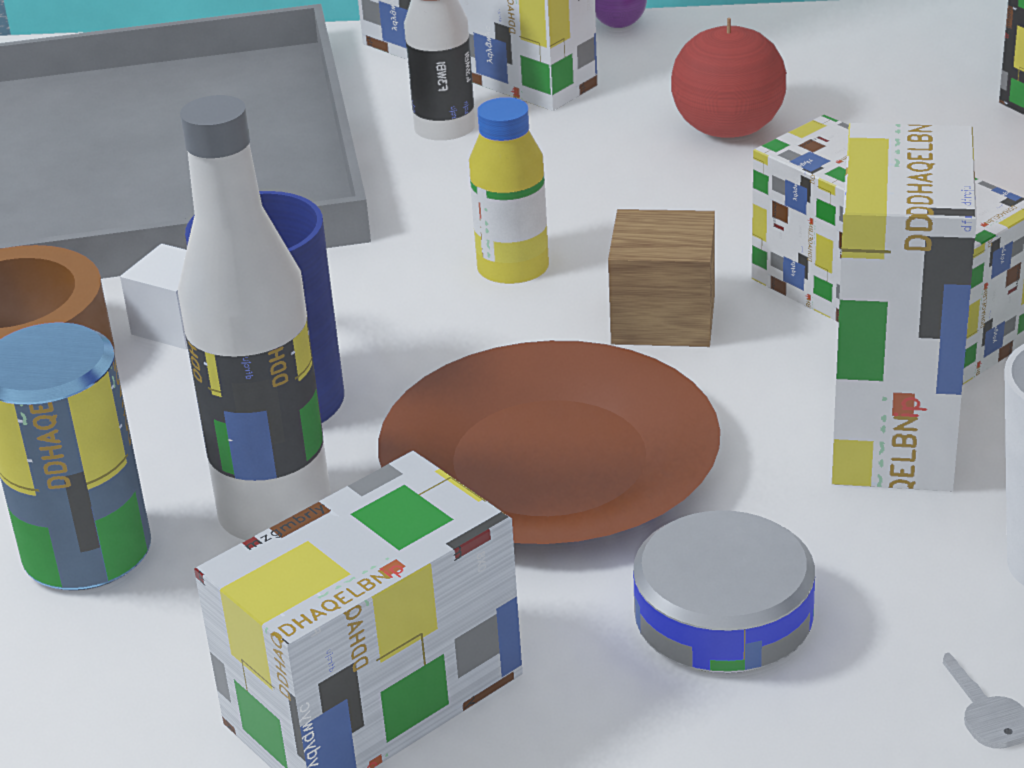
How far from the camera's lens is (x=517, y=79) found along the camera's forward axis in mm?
1415

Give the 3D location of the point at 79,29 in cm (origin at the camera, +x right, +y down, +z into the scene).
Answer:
(-38.6, -31.6, 179.6)

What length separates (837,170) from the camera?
1134mm

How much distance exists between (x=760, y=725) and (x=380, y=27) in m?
0.75

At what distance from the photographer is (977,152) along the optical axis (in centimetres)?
132.4

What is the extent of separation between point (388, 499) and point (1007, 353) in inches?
16.07

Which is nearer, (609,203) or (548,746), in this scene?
(548,746)

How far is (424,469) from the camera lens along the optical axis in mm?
917

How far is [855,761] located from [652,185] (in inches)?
20.68

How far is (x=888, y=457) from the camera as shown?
40.41 inches

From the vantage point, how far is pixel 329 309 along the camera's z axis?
1.09 meters

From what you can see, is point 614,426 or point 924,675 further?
point 614,426

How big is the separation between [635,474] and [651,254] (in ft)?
0.47

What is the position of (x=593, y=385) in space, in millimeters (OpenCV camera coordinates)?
(45, 1, 1113)

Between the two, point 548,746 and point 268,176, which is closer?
point 548,746

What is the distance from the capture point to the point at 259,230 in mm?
948

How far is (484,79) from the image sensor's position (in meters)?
1.44
